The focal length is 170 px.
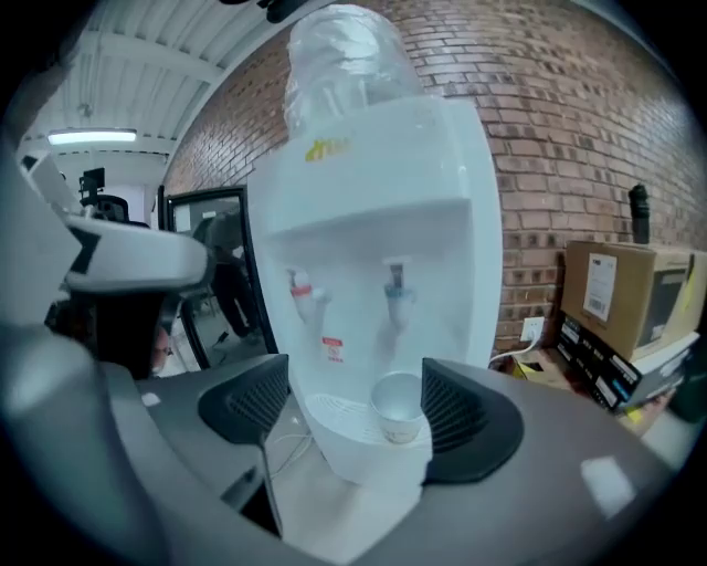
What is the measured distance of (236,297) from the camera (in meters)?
0.626

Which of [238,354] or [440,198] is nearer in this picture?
[440,198]

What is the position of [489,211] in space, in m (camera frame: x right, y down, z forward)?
(0.107, -0.054, 0.106)

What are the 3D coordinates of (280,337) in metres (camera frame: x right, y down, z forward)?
(-0.117, 0.092, 0.242)

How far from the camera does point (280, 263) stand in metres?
0.208

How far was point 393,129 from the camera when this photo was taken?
4.49 inches

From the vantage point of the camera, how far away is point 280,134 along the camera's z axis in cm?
59.8

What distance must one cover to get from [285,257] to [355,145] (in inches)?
5.84

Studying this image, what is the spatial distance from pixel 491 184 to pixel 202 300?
2.911ft

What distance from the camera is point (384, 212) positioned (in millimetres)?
139

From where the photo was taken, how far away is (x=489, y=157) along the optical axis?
3.68 inches

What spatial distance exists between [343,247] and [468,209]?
0.121 meters

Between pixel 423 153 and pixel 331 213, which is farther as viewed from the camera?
pixel 331 213

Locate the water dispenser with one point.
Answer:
[377, 210]

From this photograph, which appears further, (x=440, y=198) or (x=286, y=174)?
(x=286, y=174)

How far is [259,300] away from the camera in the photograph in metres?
0.655

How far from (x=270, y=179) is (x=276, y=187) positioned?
18 millimetres

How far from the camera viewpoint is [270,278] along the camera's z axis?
21.9 cm
